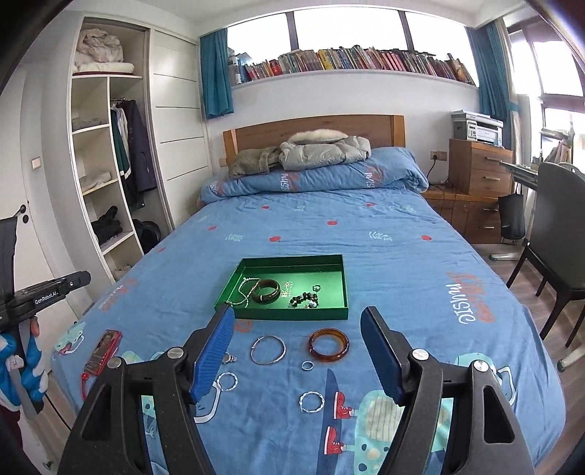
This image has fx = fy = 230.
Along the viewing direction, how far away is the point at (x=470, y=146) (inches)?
46.2 in
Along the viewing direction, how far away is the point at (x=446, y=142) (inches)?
59.4 in
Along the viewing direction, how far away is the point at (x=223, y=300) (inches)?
20.5 in
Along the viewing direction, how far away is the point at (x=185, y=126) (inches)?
60.7 in
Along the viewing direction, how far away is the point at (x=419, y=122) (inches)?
58.5 in
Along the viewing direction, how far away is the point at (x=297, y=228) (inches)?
35.6 in
